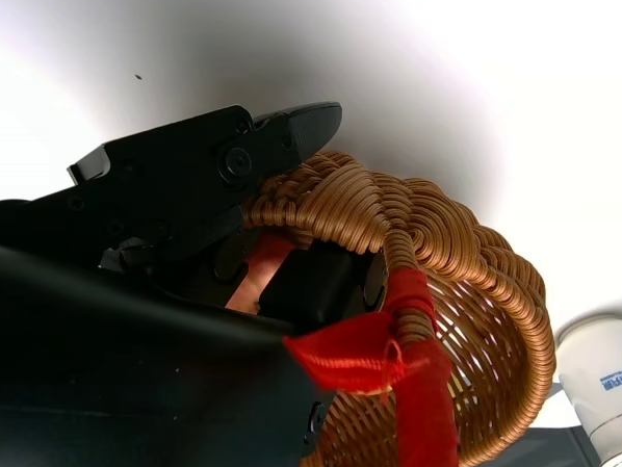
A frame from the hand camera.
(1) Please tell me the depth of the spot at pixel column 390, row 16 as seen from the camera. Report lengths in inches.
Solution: 6.1in
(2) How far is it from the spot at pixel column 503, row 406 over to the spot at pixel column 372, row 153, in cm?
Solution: 13.1cm
